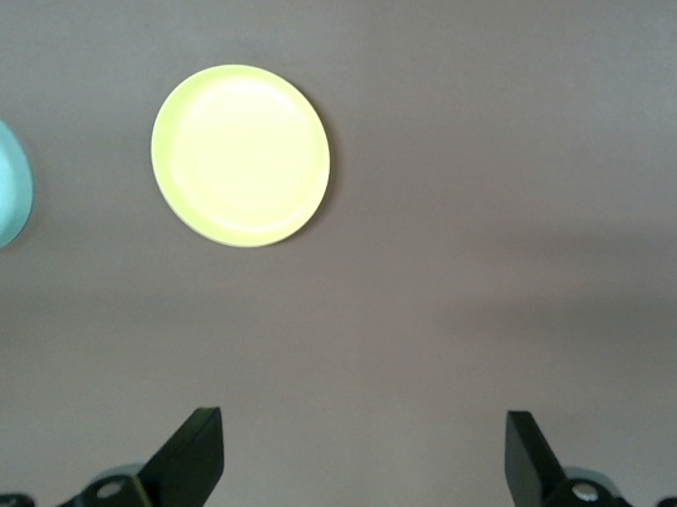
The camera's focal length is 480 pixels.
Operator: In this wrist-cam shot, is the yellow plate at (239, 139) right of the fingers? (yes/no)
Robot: no
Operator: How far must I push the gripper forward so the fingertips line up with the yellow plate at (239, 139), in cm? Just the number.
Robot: 35.7
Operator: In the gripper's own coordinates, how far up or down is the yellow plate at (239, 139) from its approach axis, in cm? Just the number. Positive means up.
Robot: 13.3
